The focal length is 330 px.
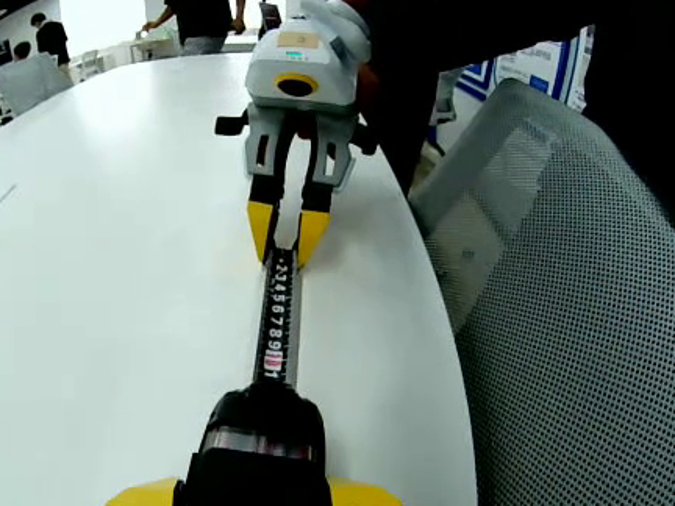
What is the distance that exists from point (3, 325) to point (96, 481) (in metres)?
0.171

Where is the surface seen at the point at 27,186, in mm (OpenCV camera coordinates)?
(-447, -133, 334)

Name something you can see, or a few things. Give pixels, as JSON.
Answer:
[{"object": "grey mesh chair", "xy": [599, 349]}]

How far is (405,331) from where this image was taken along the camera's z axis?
241mm

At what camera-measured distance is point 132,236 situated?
0.270 m

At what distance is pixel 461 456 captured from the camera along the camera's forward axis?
6.81 inches

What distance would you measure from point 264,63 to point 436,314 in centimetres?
22.0

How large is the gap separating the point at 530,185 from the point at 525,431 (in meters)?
0.202

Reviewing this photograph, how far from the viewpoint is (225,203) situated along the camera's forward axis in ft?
1.072

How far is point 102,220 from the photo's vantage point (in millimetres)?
284

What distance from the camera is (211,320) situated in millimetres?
215

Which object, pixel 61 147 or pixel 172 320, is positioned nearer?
pixel 172 320

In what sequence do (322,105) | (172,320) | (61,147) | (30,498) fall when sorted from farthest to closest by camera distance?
(61,147) > (322,105) > (172,320) > (30,498)

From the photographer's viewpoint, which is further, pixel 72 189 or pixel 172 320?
pixel 72 189

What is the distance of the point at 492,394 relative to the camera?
219mm

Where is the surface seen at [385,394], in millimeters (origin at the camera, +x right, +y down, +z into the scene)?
(33, 88, 198)

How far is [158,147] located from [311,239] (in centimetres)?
33.4

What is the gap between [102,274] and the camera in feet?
0.751
